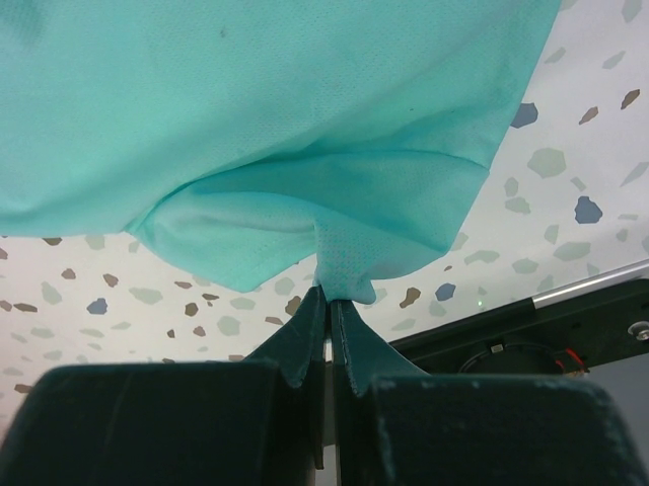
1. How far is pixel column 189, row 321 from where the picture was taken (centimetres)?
26.8
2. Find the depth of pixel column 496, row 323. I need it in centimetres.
26.3
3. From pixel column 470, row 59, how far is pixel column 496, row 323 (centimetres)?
17.2
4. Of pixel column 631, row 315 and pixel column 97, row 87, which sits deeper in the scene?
pixel column 631, row 315
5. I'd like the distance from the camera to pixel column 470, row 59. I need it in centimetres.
16.0
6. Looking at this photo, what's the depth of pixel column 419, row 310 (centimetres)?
26.1
